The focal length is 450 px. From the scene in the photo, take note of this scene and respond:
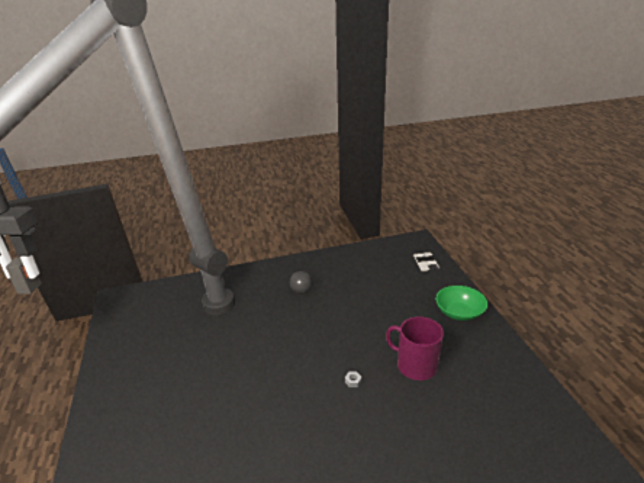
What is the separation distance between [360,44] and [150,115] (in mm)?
1684

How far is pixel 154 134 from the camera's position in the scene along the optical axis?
3.190 feet

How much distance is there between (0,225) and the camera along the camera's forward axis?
0.755 m

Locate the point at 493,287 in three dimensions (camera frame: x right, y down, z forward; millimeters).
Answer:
(901, 256, 2515)

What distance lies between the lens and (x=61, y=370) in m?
2.100

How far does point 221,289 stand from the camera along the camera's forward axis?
1.255m

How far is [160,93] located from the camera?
0.934m

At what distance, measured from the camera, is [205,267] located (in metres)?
1.176

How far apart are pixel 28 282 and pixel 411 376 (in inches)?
33.28

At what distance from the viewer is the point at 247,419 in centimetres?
97.6

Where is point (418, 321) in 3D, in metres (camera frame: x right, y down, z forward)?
(0.222, 0.189, 1.079)

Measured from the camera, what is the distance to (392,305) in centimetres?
128.4

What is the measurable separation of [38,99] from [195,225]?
1.461 ft

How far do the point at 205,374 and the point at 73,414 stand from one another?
323mm

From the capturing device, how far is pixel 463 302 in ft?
4.180

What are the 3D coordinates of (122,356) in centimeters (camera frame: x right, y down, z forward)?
(-53.4, 30.8, 114.9)
